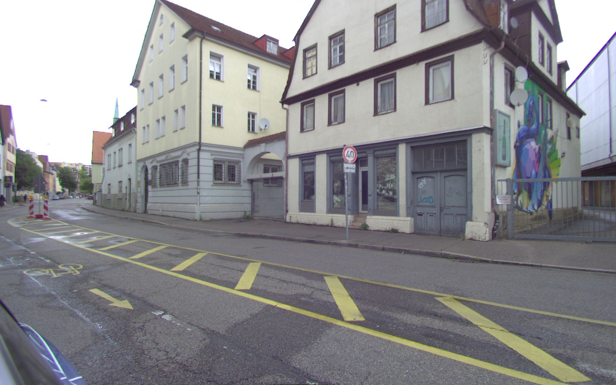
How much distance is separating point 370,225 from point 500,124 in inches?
232

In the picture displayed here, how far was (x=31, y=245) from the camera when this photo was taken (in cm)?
995

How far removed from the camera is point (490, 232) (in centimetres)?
1029

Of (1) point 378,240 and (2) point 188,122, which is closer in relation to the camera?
(1) point 378,240

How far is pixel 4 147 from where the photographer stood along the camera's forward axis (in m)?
44.7

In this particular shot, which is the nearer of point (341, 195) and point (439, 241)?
point (439, 241)

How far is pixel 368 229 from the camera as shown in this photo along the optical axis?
44.5 ft

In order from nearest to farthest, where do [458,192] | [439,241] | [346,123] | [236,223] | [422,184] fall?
1. [439,241]
2. [458,192]
3. [422,184]
4. [346,123]
5. [236,223]

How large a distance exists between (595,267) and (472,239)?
3.55 m

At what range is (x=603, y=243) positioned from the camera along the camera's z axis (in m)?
9.60

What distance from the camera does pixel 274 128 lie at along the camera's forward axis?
22.6 m

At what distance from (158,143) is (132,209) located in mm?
8430

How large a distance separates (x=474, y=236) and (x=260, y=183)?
1444cm

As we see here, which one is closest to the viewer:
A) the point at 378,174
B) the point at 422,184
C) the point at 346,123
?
the point at 422,184

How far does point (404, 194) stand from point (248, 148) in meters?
11.4

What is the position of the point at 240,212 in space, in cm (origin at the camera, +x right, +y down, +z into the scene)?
(-407, 135, 2081)

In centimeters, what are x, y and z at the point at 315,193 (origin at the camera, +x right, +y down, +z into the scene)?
(62, 9, 1610)

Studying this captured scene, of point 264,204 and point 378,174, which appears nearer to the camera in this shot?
point 378,174

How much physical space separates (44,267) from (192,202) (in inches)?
494

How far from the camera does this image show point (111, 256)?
7.90 meters

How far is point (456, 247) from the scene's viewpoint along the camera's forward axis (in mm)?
9313

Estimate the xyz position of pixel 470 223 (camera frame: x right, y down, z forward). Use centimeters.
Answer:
(558, 105, 1068)

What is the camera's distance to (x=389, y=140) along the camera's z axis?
42.6ft
